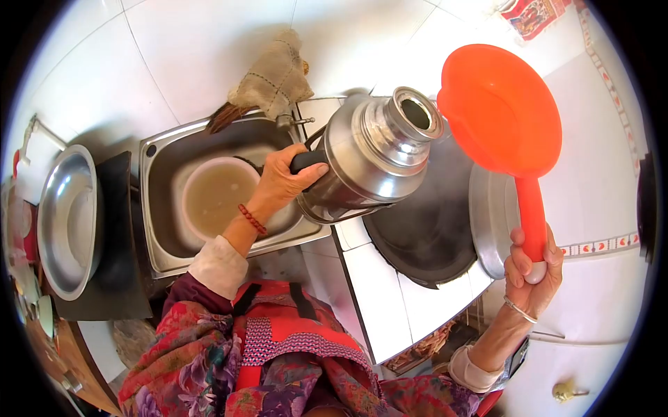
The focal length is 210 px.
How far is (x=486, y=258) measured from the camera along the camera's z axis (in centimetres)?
63.5

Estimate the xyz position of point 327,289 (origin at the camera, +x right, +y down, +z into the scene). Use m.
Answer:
(-0.002, 0.329, 0.817)

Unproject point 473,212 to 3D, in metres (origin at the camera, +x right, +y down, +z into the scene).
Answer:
(0.522, 0.017, 0.643)

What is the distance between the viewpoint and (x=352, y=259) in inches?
20.86

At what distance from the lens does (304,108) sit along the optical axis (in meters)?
0.58

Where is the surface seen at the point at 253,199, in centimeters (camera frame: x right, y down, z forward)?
(-9.8, -1.1, 26.9)

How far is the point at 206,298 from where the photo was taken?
236mm

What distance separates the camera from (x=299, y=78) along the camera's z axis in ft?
0.93

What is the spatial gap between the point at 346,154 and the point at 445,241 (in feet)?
1.60

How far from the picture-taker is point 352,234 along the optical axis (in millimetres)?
542

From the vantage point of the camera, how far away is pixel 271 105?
26.5 cm

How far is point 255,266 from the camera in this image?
112.0cm

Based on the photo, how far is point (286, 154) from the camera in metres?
0.26

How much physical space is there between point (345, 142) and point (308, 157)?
0.183 feet

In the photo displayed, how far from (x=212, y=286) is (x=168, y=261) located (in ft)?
0.95

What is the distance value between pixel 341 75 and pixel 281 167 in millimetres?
448
